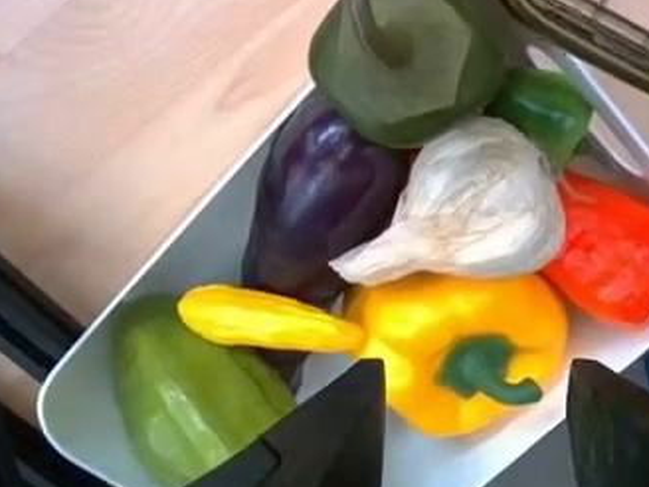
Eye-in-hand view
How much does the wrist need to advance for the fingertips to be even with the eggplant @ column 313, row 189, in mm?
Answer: Roughly 91 millimetres.
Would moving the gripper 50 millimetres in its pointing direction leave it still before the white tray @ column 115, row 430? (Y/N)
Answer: Y.
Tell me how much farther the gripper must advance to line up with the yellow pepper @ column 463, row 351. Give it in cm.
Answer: Roughly 9.4 centimetres.
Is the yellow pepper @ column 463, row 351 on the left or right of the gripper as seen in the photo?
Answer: Right.
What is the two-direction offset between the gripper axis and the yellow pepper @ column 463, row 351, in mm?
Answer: 11 millimetres right / 41 millimetres down.
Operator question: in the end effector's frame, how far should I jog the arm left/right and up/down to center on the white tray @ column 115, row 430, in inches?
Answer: 4.2 inches left / 2.8 inches down.
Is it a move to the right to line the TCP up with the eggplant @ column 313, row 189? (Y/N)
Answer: N.
